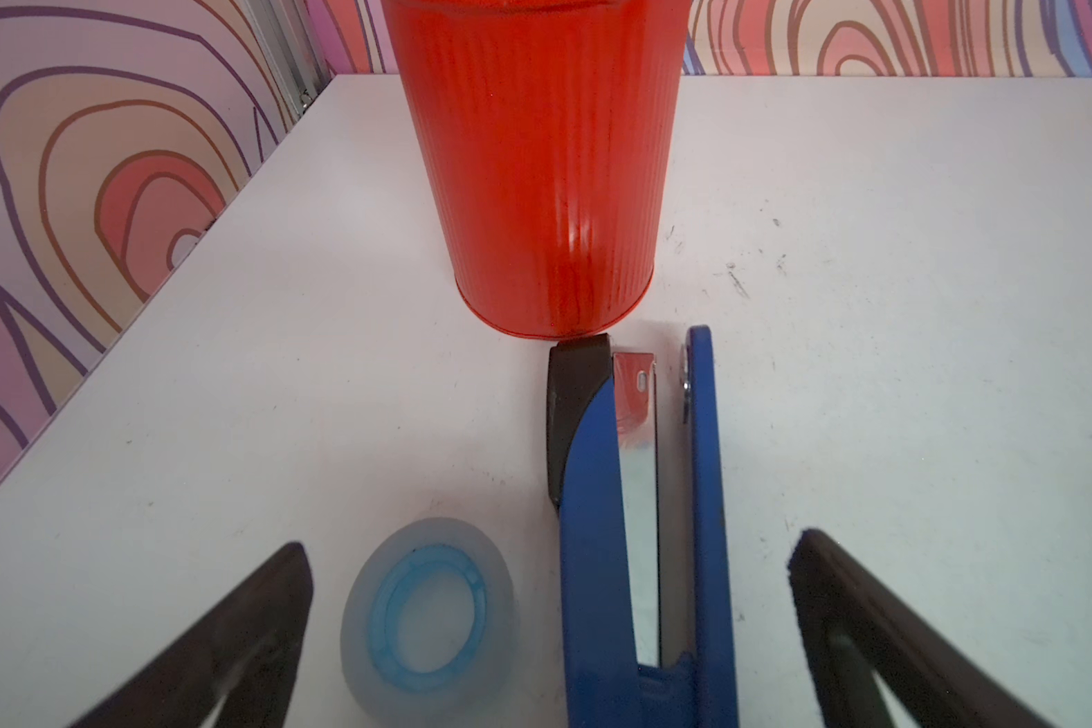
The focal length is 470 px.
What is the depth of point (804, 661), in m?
0.139
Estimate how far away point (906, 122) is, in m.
0.310
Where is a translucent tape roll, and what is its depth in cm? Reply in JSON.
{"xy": [432, 614], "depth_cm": 14.7}
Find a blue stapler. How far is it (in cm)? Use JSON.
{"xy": [625, 691], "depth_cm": 11.7}
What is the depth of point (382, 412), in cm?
19.9
